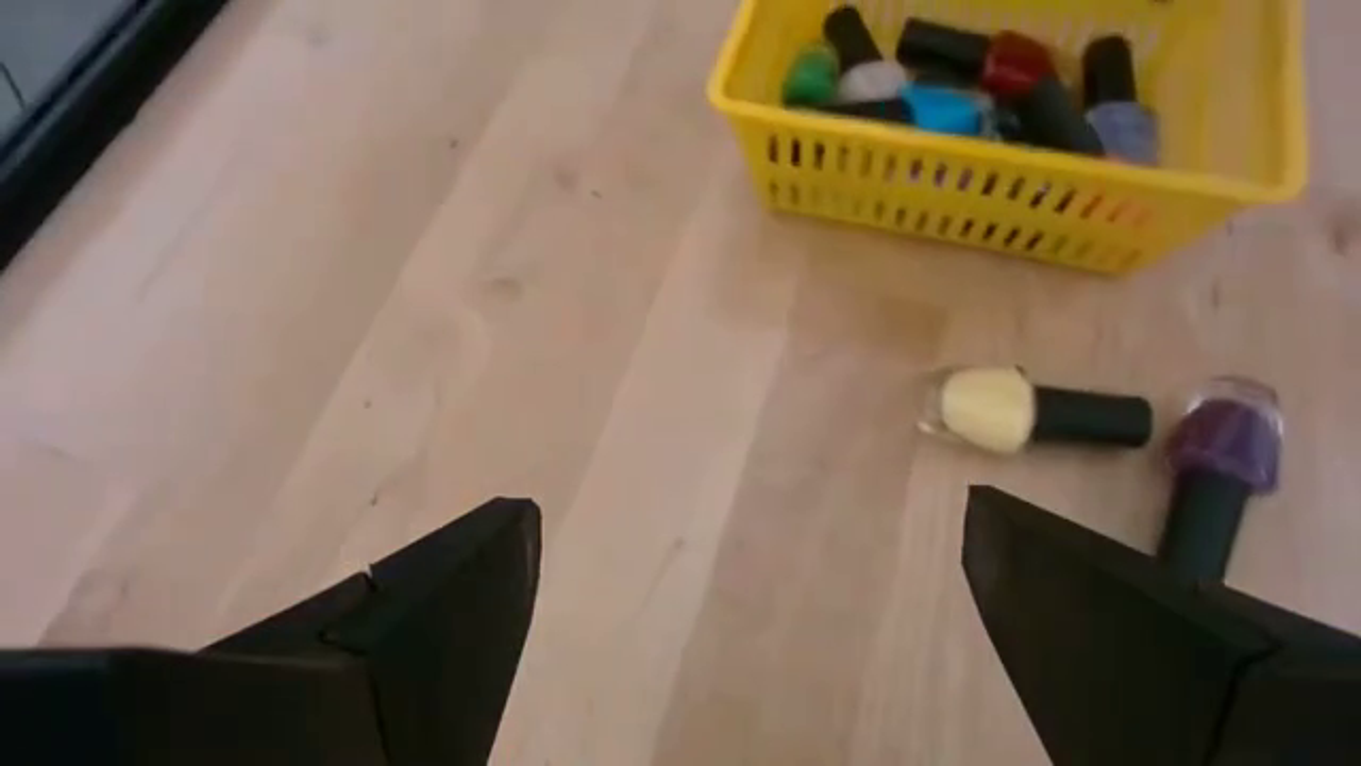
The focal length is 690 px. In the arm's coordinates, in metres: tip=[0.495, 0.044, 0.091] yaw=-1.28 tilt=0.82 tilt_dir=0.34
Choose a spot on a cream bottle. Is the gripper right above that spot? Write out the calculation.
Cream bottle: pixel (1030, 411)
Spot straight below the gripper: (743, 608)
Gap right in the picture ≈ 0.082 m
Gap up in the picture ≈ 0.048 m
Picture right, in the arm's axes = (cos(yaw), sin(yaw)) = (cos(-1.28), sin(-1.28)) = (0.287, -0.958)
Picture up, in the arm's axes = (-sin(yaw), cos(yaw)) = (0.958, 0.287)
Move = gap right * picture right + gap up * picture up = 0.082 * (0.287, -0.958) + 0.048 * (0.958, 0.287) = (0.070, -0.065) m
Goal = tip + move = (0.495, 0.044) + (0.070, -0.065) = (0.565, -0.021) m
Distance to move = sqrt(0.070^2 + (-0.065)^2) = 0.096 m
Lined up (within 0.02 m)? 0.096 >= 0.02, so no
